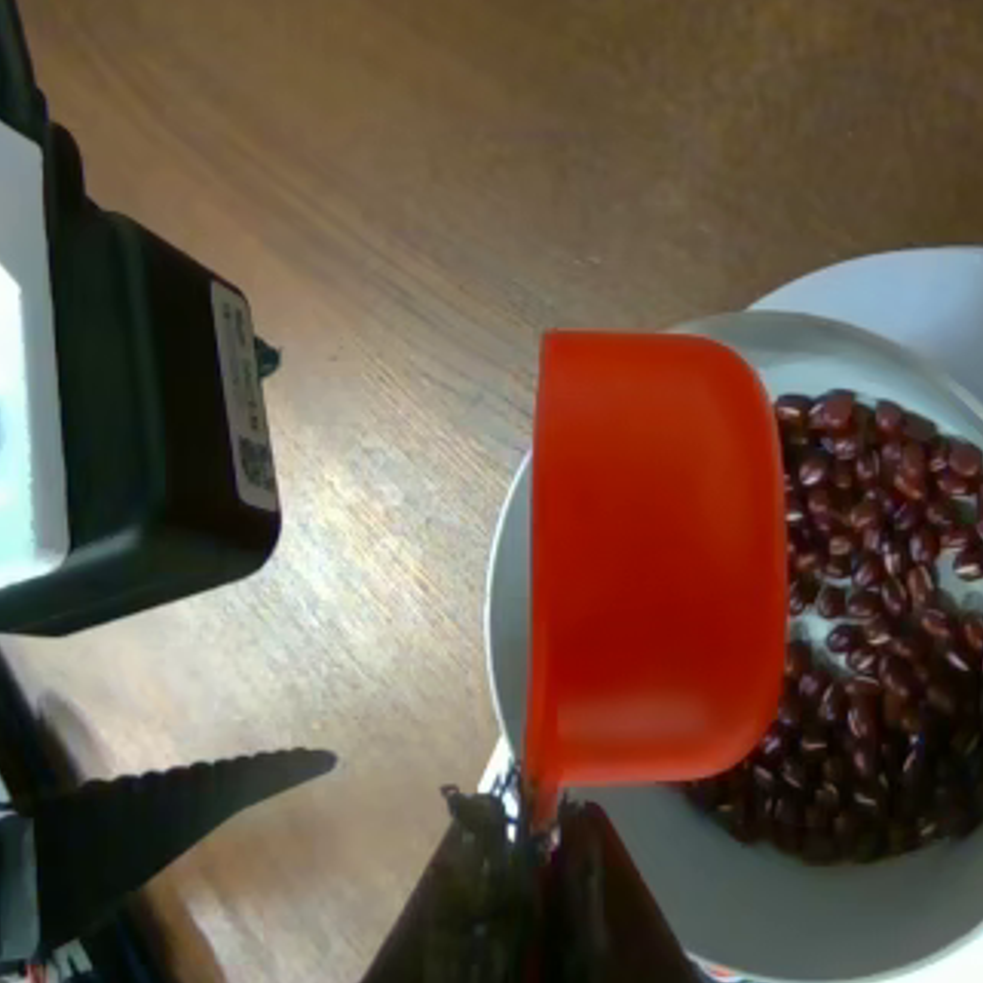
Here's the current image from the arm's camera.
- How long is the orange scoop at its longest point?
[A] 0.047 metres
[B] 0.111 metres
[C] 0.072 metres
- A
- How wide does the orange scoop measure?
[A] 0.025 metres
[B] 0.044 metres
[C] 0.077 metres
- A
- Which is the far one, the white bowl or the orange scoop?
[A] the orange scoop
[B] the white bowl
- B
